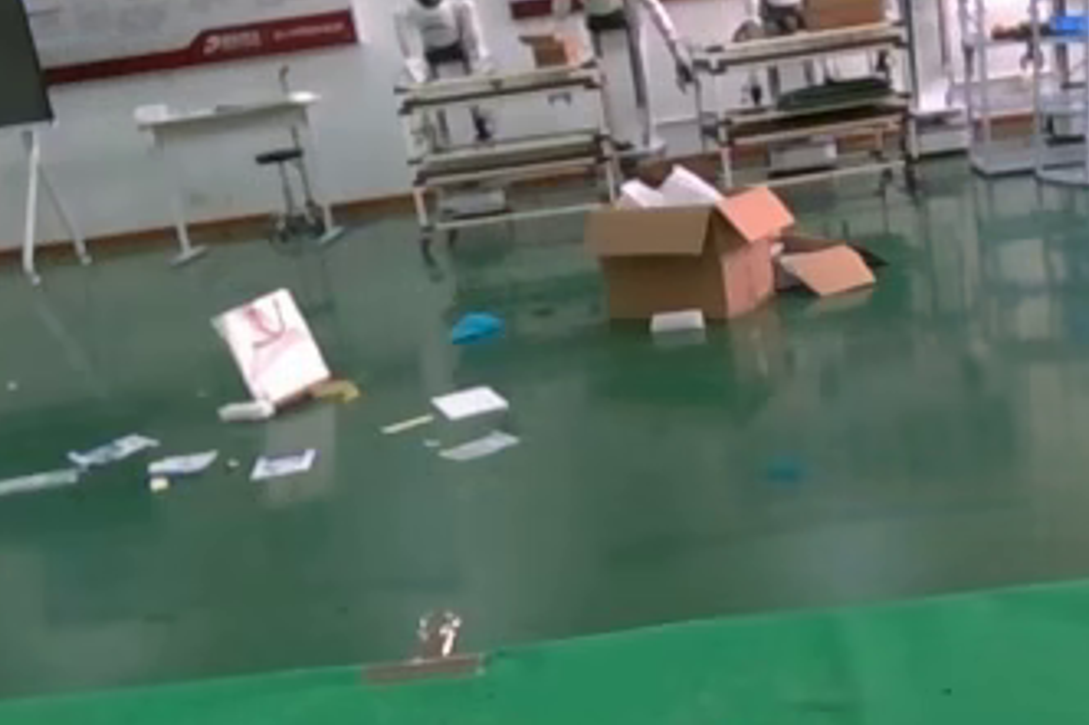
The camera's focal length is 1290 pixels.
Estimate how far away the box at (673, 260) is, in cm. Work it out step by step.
Physical span ≈ 58.8 cm
Opposite edges: (601, 270), (770, 249)
Span in the image = √((770 - 601)² + (270 - 249)²) = 170 px
Distance = focal length × physical span / span in the image = 1290 × 58.8 / 170 = 446.2 cm
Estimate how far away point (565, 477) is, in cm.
344.5
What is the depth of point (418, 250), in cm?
640.1
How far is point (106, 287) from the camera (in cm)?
619.0
